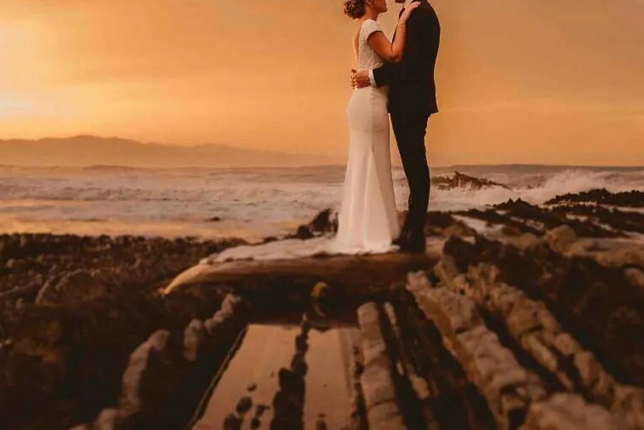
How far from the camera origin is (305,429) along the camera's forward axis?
2.81 meters

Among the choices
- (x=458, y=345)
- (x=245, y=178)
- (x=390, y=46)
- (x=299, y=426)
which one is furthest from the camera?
(x=245, y=178)

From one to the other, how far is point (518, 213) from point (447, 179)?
79.5 ft

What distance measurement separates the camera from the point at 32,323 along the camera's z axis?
11.7ft

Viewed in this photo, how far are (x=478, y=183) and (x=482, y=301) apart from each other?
2500 centimetres

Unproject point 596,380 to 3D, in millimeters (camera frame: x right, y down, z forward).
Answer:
(809, 486, 2195)

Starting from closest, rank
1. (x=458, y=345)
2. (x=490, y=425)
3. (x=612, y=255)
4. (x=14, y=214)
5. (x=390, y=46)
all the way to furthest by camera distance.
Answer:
(x=490, y=425), (x=458, y=345), (x=612, y=255), (x=390, y=46), (x=14, y=214)

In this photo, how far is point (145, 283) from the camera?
689 centimetres

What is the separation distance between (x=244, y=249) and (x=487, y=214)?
529 cm

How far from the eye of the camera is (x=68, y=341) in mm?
3374

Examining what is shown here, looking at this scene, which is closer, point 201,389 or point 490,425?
point 490,425

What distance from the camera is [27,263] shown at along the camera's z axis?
32.8 feet

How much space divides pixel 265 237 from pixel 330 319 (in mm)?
8898

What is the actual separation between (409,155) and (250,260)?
1464 mm

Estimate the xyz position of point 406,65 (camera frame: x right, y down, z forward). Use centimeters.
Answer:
(63, -112, 562)

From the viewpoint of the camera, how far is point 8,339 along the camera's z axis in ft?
13.1

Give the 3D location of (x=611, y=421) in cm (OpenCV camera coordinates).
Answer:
(68, 48, 175)

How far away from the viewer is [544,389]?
7.51 ft

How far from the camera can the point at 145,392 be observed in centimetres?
299

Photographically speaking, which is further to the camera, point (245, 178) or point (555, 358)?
point (245, 178)

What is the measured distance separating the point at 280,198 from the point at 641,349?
25.1 m

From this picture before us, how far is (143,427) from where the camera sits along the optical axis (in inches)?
108

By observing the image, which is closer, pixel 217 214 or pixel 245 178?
pixel 217 214
